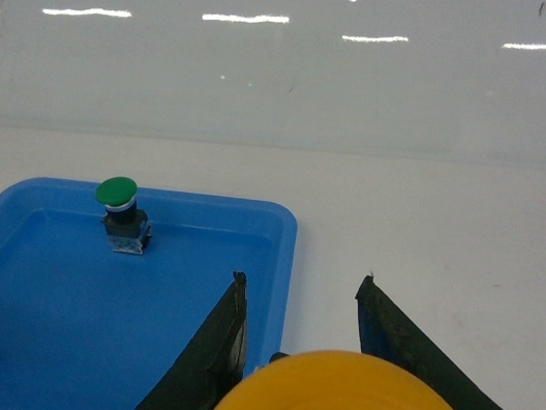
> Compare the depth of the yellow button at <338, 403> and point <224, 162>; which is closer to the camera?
the yellow button at <338, 403>
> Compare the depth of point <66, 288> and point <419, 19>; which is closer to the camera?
point <66, 288>
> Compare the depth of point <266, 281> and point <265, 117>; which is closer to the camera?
point <266, 281>
